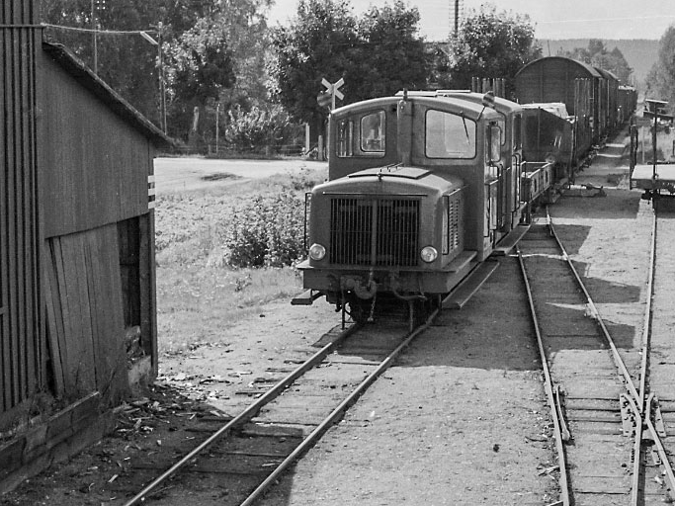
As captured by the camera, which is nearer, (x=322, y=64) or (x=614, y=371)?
(x=614, y=371)

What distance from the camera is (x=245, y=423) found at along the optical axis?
11042 mm

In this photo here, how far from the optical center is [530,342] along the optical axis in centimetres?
1476

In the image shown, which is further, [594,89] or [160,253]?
[594,89]

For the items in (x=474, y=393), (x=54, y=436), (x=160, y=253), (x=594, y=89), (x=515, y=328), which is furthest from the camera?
(x=594, y=89)

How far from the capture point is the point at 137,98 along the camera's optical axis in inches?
2659

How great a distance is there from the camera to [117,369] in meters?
11.3

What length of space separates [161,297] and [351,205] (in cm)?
579

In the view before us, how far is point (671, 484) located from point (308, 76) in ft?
139

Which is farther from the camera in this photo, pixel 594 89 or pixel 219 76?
pixel 219 76

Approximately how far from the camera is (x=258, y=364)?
1352cm

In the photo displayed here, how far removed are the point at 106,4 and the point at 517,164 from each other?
50.6 meters

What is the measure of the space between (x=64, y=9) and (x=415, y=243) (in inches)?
2174

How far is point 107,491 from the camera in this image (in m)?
9.18

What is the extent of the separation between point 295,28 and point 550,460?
4247 centimetres

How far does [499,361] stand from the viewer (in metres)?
13.7

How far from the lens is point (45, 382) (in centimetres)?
1022

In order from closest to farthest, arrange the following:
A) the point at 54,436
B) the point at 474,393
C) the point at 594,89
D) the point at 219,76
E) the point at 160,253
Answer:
1. the point at 54,436
2. the point at 474,393
3. the point at 160,253
4. the point at 594,89
5. the point at 219,76

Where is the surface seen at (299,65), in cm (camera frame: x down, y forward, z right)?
(-790, 5054, -158)

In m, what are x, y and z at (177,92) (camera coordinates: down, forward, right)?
(-7.96, 59.52, -7.93)

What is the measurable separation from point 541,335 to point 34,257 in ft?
23.7

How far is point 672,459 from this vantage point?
32.8ft

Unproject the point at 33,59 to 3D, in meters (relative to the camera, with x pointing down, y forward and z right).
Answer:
(-1.58, 9.84, -2.48)
